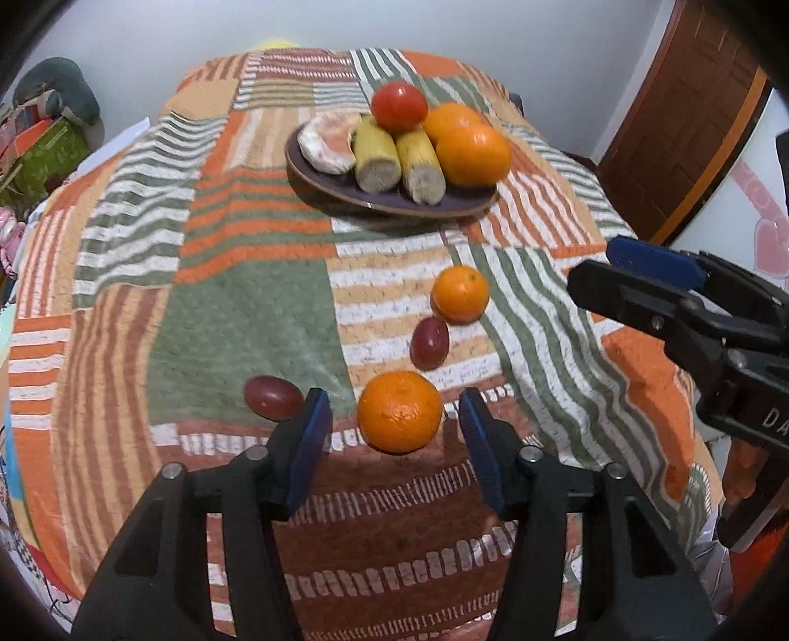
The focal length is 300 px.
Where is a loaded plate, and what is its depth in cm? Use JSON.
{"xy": [344, 190], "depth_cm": 20.9}
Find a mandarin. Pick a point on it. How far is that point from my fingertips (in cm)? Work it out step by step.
Where the fingertips would meet: at (395, 397), depth ≈ 13.1 cm
Mandarin: at (398, 411), depth ≈ 11.8 cm
Ahead = object depth - fingertip depth = 11.8 - 13.1 = -1.3 cm
Right of the fingertips ≈ 0.1 cm
Down from the fingertips ≈ 0.3 cm
Distance = √(ahead² + right² + down²) = √((-1.3)² + 0.1² + 0.3²) = 1.3 cm
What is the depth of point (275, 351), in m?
0.147
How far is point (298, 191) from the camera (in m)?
0.217
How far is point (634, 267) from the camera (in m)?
0.120
